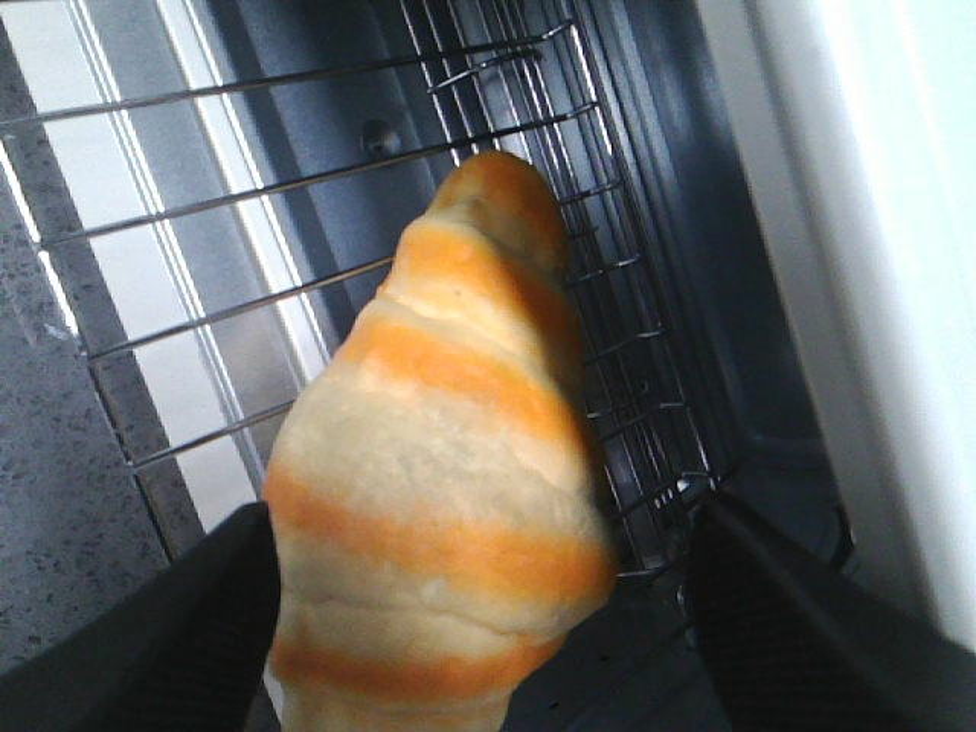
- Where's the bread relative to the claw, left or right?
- Should be left.
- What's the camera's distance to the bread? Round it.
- Roughly 14 cm.
